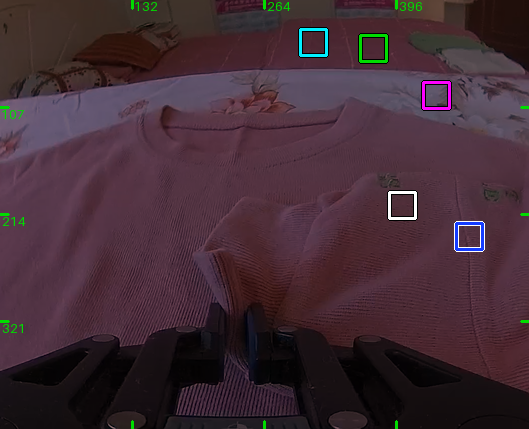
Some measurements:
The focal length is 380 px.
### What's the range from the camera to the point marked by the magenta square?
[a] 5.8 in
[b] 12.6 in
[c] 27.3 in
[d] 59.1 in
[b] 12.6 in

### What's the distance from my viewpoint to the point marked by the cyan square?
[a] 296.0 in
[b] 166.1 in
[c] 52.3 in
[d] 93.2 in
[c] 52.3 in

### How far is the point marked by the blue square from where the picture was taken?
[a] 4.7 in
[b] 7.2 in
[b] 7.2 in

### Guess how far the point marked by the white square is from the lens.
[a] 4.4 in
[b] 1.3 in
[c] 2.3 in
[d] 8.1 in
[d] 8.1 in

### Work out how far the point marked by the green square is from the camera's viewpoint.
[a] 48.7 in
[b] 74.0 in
[a] 48.7 in

